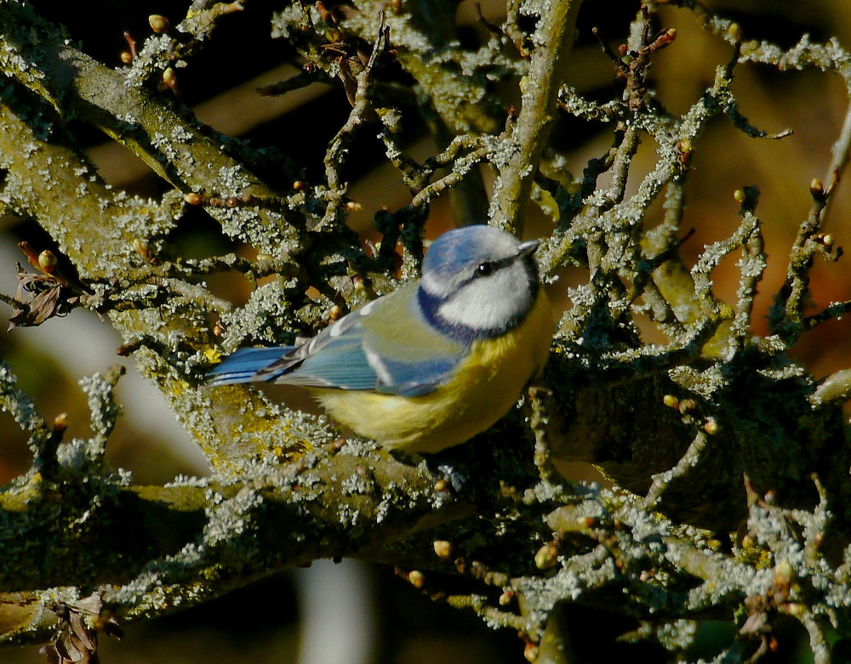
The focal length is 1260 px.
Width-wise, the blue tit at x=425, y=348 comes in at 5.0 centimeters.
